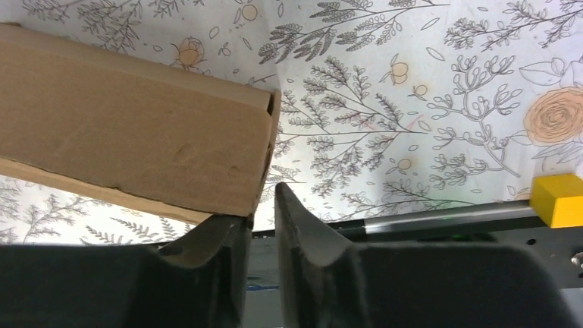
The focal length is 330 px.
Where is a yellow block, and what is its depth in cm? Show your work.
Position in the image: (558, 199)
Opposite edges: (556, 175), (556, 228)
Size in the image = 228 - 175 = 53 px
Physical size ~ 3.6 cm
Depth = focal length * physical size / size in the image = 330 * 3.6 / 53 = 22.4 cm
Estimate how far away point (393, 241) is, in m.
0.26
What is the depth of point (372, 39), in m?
0.20
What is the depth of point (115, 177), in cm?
12.6
